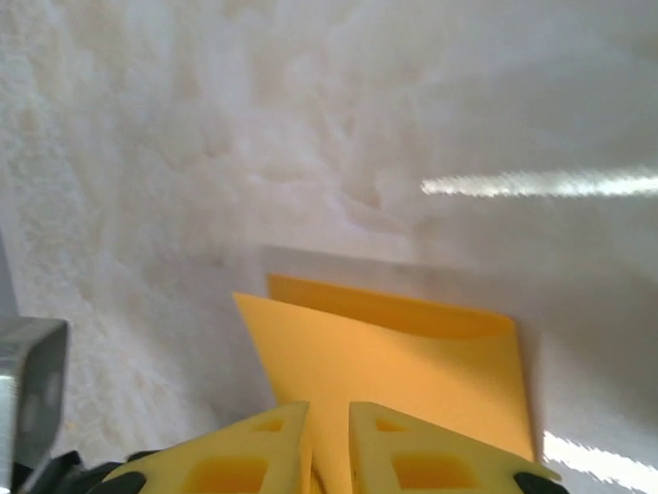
Question: The surface at (99, 349) — depth?
[1] 175 millimetres
[2] 332 millimetres
Answer: 2

Question: What's the range from the camera to the surface at (228, 235)?
[1] 41 millimetres
[2] 86 millimetres
[3] 179 millimetres
[4] 376 millimetres
Answer: 3

Question: Estimate, in the real 3D scene, the distance from the surface at (555, 149) to the surface at (99, 349).
[1] 333 millimetres
[2] 154 millimetres
Answer: 1

